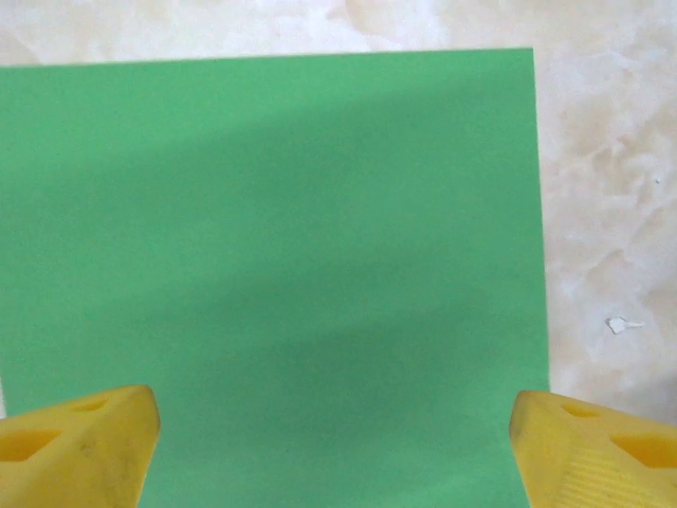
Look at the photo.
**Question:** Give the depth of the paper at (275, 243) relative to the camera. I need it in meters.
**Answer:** Estimated at 0.145 m.

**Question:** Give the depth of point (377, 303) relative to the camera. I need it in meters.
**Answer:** Estimated at 0.152 m.

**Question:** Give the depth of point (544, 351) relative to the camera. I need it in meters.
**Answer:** Estimated at 0.164 m.

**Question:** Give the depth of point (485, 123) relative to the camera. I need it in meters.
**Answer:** Estimated at 0.153 m.

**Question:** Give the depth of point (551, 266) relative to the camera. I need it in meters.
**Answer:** Estimated at 0.161 m.

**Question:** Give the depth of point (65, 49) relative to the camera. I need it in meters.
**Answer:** Estimated at 0.130 m.

